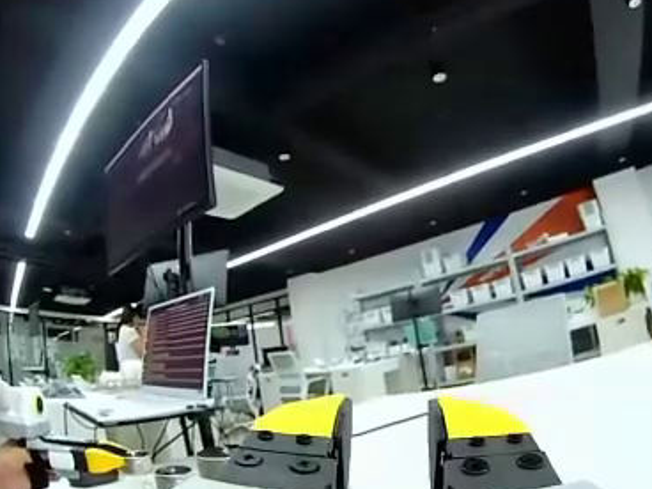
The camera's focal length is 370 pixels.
In camera coordinates, point (270, 252) has a depth of five hundred sixty-six centimetres.
Point (284, 185) has a depth from the camera of four hundred sixteen centimetres.
The depth at point (266, 318) is five hundred eighty-one centimetres.
In terms of distance to the camera, between point (287, 149) and point (527, 312) the larger belongs to point (287, 149).
Between point (232, 23) and point (620, 466), the one more in the foreground is point (620, 466).
